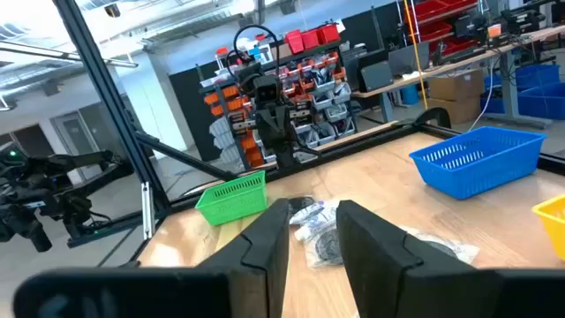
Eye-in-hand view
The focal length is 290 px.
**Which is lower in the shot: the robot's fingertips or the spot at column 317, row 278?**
the spot at column 317, row 278

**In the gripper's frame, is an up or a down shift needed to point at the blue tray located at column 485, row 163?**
down

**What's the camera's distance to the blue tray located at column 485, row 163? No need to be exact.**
393 millimeters

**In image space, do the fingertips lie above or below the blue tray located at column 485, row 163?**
below

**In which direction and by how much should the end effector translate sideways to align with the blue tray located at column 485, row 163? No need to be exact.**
270 millimeters right

